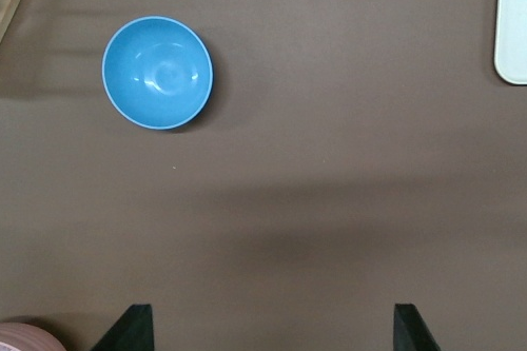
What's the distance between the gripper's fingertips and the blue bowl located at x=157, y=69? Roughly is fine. Around 44 cm to the blue bowl located at x=157, y=69.
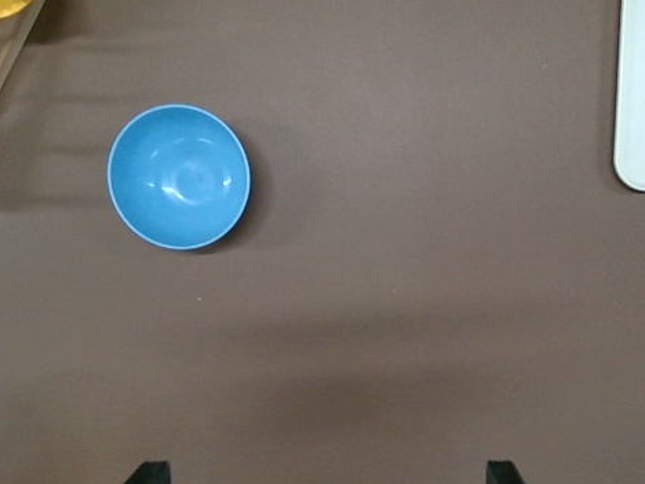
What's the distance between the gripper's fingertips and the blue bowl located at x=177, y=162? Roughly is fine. Around 44 cm to the blue bowl located at x=177, y=162.
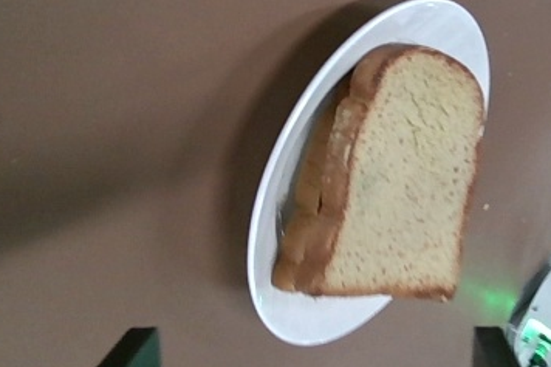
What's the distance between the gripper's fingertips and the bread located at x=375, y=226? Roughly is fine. Around 16 cm to the bread located at x=375, y=226.
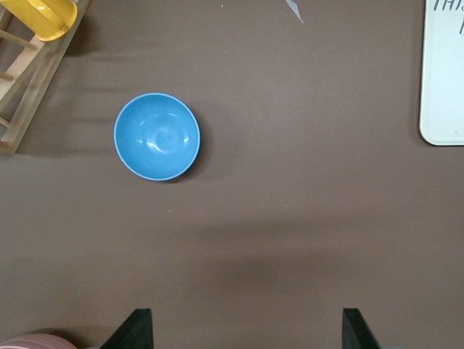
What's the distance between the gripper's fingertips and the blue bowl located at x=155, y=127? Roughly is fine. Around 44 cm to the blue bowl located at x=155, y=127.
